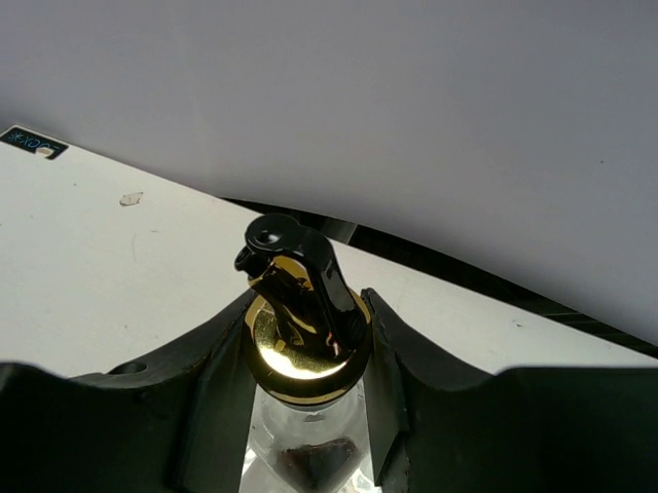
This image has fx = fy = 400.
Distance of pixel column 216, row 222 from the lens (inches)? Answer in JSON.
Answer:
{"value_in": 20.4}
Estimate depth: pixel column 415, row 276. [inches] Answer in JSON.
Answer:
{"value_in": 18.8}
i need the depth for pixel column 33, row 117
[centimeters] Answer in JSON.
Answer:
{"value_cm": 59.2}
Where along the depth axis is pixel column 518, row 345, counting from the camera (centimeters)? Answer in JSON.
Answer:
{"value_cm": 43.2}
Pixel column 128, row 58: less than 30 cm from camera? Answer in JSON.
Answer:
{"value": false}
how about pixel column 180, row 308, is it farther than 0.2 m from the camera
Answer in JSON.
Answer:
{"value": true}
